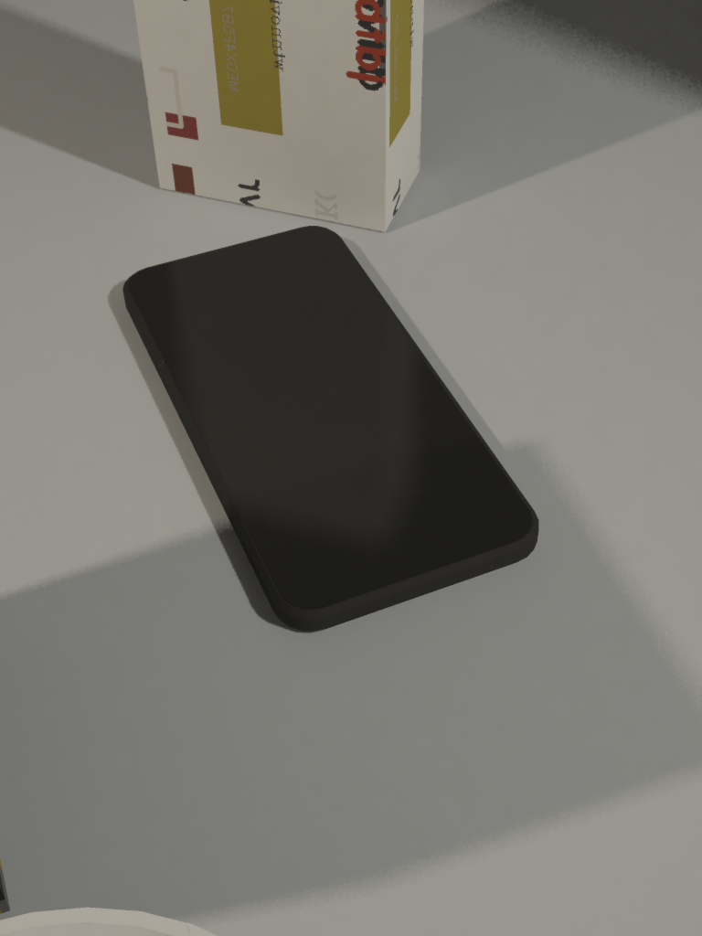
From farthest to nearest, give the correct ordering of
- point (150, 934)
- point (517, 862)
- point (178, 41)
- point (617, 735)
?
point (178, 41) > point (617, 735) > point (517, 862) > point (150, 934)

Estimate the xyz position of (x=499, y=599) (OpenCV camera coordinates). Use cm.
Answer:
(3.8, 3.4, 34.3)

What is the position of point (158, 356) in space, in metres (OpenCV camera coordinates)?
(-0.058, -0.034, 0.400)

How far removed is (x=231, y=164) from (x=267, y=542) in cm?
16.6

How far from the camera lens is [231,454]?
369 millimetres

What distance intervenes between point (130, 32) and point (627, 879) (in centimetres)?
41.1

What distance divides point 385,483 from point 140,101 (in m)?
0.234

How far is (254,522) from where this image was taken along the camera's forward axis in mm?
352

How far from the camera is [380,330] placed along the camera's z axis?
40.6 centimetres

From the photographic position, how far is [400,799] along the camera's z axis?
0.303m

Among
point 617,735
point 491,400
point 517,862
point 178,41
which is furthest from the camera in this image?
point 178,41

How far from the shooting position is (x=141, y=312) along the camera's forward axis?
16.29 inches

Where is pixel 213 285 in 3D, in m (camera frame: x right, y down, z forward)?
(-0.044, -0.058, 0.422)

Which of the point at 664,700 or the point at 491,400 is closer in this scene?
the point at 664,700

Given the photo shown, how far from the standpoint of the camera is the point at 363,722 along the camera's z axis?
31.7cm

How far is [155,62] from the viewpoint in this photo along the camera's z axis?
437mm

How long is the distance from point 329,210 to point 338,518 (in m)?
0.145

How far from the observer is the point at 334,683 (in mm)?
325

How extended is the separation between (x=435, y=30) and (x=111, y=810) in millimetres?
372

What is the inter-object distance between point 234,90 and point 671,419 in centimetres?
17.8

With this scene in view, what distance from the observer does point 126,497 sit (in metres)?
0.370

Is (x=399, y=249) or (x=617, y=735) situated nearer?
(x=617, y=735)
